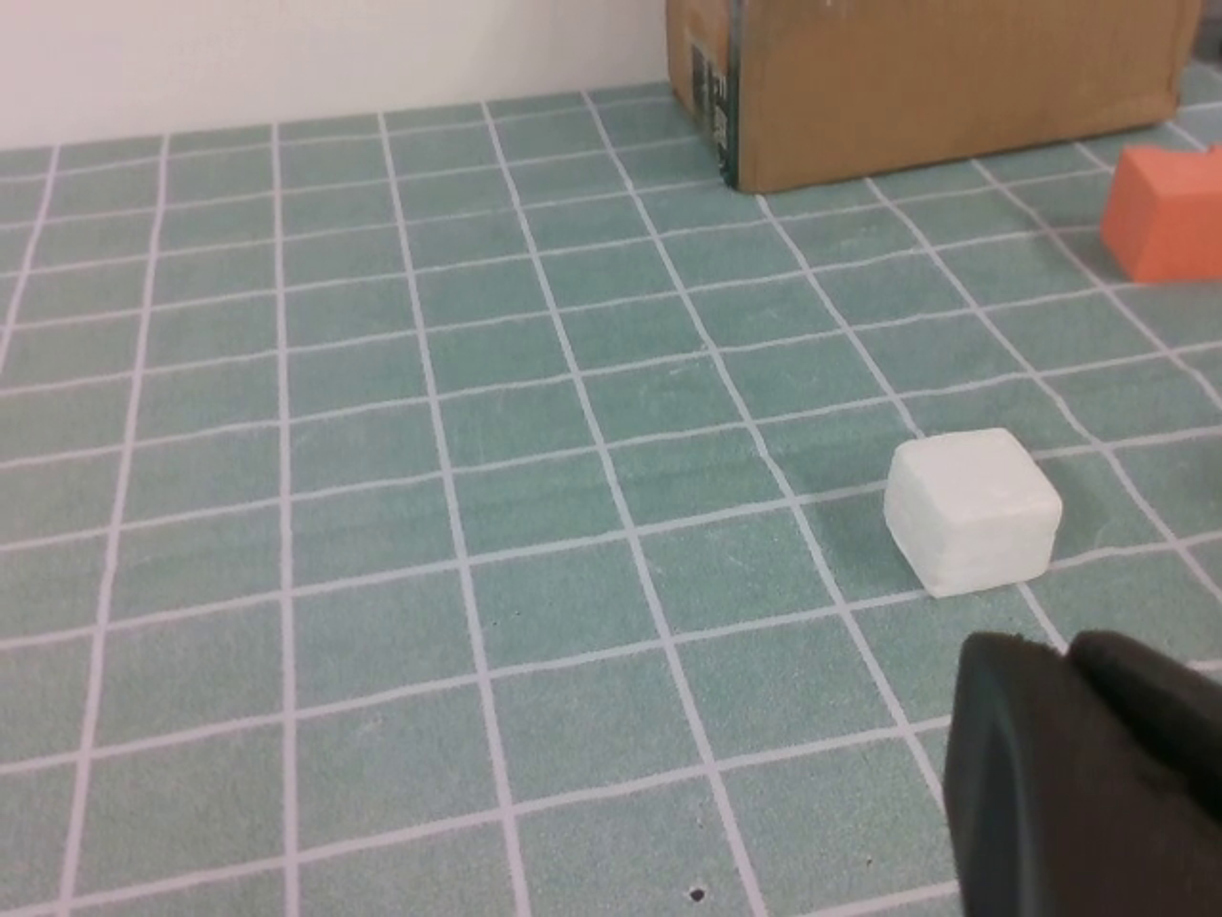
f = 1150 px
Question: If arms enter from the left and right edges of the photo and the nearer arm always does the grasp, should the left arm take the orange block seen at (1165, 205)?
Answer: No.

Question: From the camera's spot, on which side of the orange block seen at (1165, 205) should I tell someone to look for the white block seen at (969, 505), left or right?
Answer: Left.

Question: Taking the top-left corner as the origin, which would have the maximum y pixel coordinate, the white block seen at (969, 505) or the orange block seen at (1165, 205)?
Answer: The white block.

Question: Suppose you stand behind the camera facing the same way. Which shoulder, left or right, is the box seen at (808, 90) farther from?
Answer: Left.

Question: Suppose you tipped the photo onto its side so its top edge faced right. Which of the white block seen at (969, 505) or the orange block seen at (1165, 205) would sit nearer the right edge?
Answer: The orange block.

